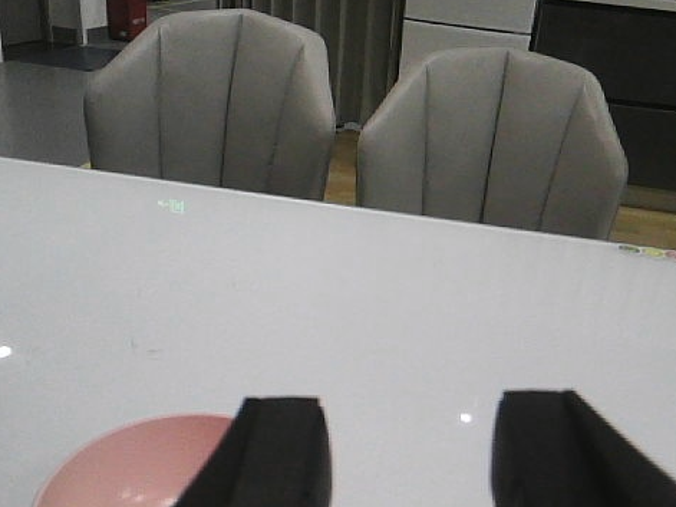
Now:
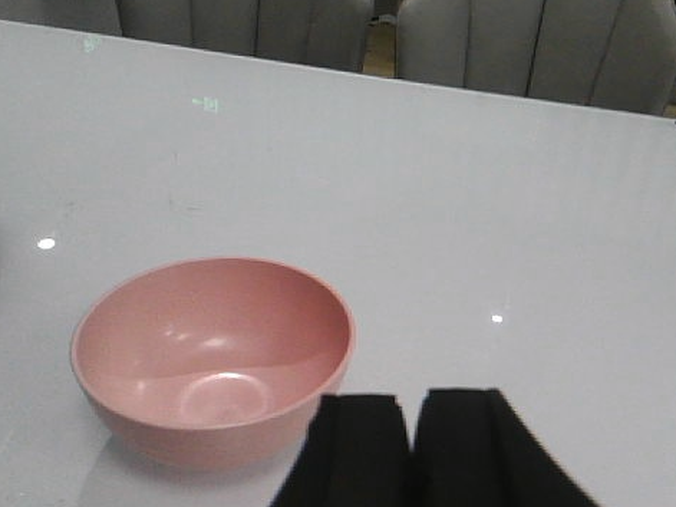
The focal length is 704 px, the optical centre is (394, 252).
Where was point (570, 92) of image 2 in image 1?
[523, 209]
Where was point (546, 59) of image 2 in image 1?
[499, 179]
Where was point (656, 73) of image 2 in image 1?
[602, 194]
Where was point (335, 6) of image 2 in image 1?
[298, 132]
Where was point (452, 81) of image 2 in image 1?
[412, 199]
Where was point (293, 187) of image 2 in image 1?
[255, 323]
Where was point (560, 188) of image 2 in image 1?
[513, 317]
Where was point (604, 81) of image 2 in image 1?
[555, 199]
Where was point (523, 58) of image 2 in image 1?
[478, 177]
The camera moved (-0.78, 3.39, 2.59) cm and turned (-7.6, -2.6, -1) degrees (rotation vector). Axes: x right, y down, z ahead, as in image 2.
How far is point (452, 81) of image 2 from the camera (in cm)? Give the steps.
In image 1: (412, 199)
Lens distortion: small
Without the rotation = (412, 199) rotated by (7.6, 2.6, 1) degrees = (446, 104)
Parallax in y = 104 − 81 = 23 px
Pixels from centre = 104 − 252 = -148 px
Depth = (focal length × move down − pixels from centre × move ahead) / parallax = (704 × 3.39 − (-148) × 2.59) / 23 = (2386.56 − (-383.32)) / 23 = 2769.88 / 23 = 120.4 cm
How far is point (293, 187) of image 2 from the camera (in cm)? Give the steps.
In image 1: (255, 323)
Lens distortion: small
Without the rotation = (255, 323) rotated by (7.6, 2.6, 1) degrees = (288, 227)
Parallax in y = 227 − 187 = 40 px
Pixels from centre = 227 − 252 = -25 px
Depth = (focal length × move down − pixels from centre × move ahead) / parallax = (704 × 3.39 − (-25) × 2.59) / 40 = (2386.56 − (-64.75)) / 40 = 2451.31 / 40 = 61.3 cm
